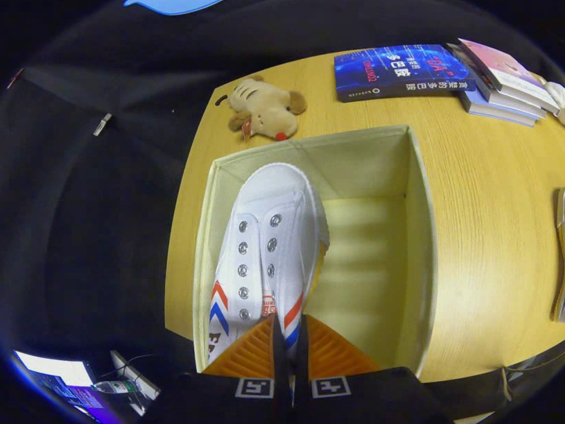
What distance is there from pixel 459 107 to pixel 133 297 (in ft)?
3.65

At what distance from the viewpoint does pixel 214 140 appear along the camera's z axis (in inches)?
21.21

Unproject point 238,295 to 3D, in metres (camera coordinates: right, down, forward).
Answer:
(-0.032, 0.067, 0.149)

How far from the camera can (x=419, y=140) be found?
30.0cm

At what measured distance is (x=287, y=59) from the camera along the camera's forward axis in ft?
1.84

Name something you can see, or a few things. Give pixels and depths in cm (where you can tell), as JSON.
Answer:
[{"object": "white canvas shoe", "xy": [265, 246], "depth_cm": 15.2}, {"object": "wooden table", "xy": [501, 197]}, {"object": "open storage box", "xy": [421, 246]}]

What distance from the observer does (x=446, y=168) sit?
269mm

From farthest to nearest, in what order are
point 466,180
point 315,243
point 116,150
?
point 116,150 > point 466,180 > point 315,243

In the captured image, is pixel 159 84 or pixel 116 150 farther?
pixel 116 150

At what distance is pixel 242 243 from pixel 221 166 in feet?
0.36

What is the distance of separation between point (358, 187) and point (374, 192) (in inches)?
1.25

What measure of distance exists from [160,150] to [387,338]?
3.385ft

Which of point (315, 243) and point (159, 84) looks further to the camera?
point (159, 84)

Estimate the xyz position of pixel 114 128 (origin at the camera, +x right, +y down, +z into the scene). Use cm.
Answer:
(-67.7, -39.7, 66.5)

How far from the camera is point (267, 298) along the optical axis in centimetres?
14.0

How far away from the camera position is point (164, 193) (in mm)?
851

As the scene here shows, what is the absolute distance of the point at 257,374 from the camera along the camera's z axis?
74 millimetres

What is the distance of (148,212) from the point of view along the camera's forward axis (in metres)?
0.79
